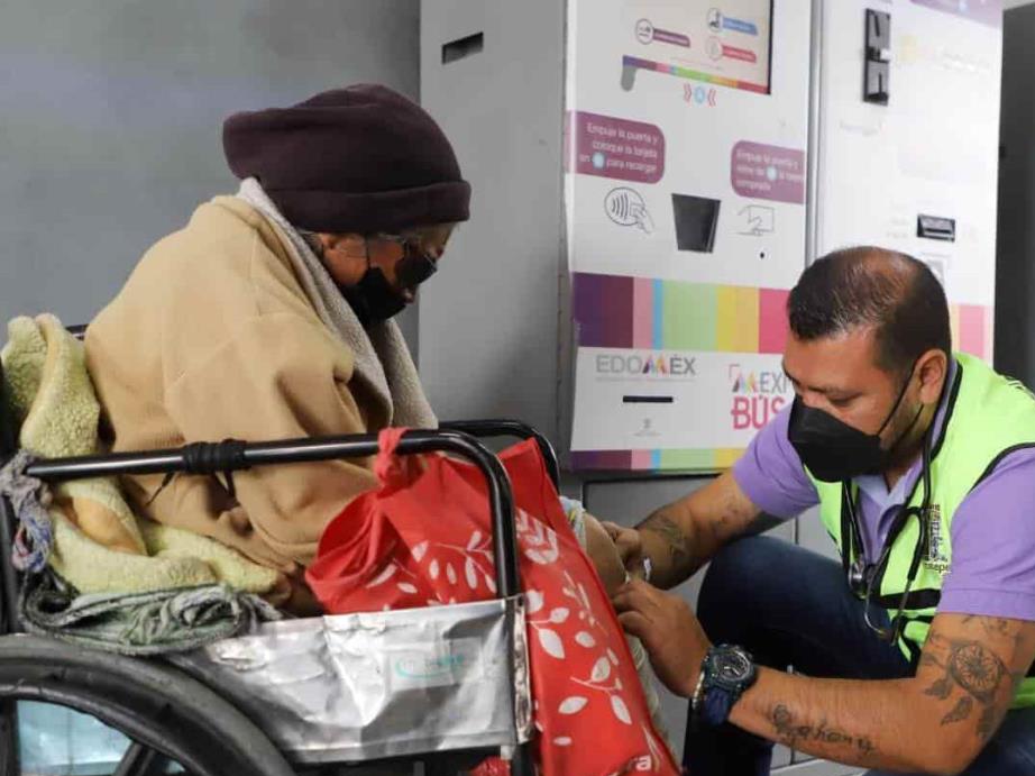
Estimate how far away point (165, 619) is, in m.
1.028
